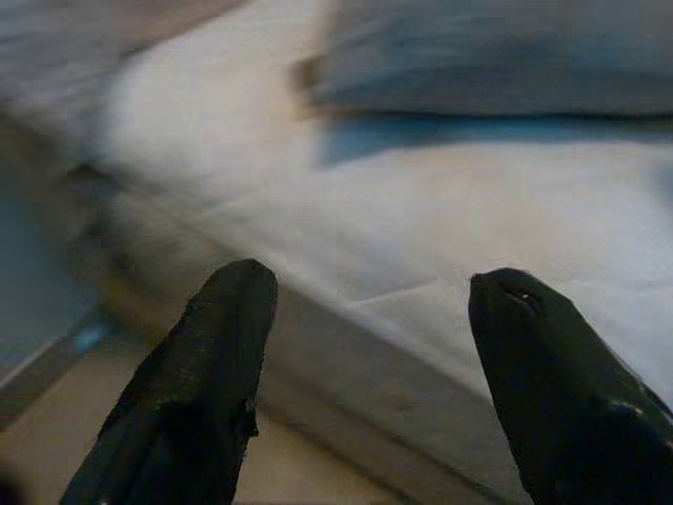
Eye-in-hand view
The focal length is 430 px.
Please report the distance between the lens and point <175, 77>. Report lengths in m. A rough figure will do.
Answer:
about 0.45 meters
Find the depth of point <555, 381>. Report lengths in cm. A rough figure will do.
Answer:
about 7 centimeters
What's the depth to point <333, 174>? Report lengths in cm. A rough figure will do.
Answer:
about 35 centimeters
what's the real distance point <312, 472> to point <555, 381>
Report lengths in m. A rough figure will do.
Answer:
about 0.85 meters
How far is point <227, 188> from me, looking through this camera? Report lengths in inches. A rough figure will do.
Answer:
about 14 inches
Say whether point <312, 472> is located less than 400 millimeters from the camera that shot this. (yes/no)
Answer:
no
